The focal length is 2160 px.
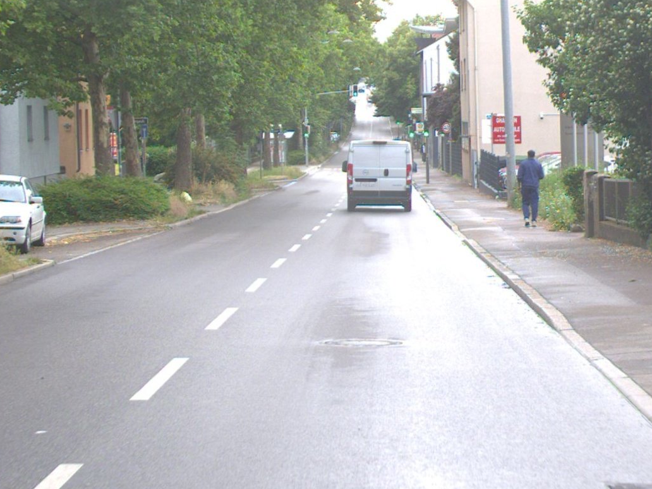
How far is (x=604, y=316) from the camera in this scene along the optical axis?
21046 millimetres

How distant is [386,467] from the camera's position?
11.4 metres

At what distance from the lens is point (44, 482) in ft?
35.2

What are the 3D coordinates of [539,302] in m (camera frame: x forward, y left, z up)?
(24.24, -2.40, -0.65)

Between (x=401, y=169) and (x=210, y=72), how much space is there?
735 cm

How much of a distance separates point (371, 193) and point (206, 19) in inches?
435

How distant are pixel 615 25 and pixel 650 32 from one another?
62 centimetres

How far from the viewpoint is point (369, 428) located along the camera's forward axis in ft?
42.8

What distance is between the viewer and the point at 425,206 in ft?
222

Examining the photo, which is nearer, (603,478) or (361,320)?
(603,478)

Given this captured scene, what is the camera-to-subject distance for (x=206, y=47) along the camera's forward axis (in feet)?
197

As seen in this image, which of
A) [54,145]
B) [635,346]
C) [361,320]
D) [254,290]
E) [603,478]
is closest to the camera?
[603,478]

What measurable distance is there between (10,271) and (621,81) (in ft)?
34.2

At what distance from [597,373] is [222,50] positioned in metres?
45.4

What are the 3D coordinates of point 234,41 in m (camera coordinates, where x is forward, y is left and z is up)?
(62.22, 2.64, 5.80)

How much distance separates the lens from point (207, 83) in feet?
228

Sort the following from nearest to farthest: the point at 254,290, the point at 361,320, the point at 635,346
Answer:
the point at 635,346 → the point at 361,320 → the point at 254,290

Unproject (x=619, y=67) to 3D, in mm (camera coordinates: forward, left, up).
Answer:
(33168, -4522, 2707)

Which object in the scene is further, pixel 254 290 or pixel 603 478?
pixel 254 290

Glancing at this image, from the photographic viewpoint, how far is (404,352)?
17.8 metres

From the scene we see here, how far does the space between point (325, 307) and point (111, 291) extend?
11.8 ft

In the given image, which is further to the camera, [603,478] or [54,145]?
[54,145]

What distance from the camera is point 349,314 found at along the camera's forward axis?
2260 cm
